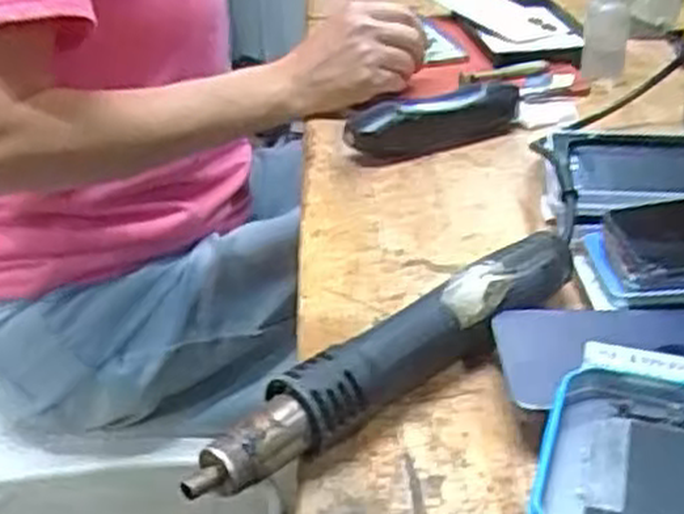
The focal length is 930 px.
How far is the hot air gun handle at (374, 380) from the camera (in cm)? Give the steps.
Edges: (179, 486), (571, 259)
True size across the view ≈ 20.4 cm
Size in pixels = √((571 - 179)² + (486 - 259)²) = 453 px
Depth = focal length × true size / size in pixels = 930 × 20.4 / 453 = 41.9 cm
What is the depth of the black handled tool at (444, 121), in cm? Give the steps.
Edges: (342, 138), (522, 105)
True size across the view ≈ 13.6 cm
Size in pixels = √((522 - 342)² + (138 - 105)²) = 183 px
Depth = focal length × true size / size in pixels = 930 × 13.6 / 183 = 69.1 cm
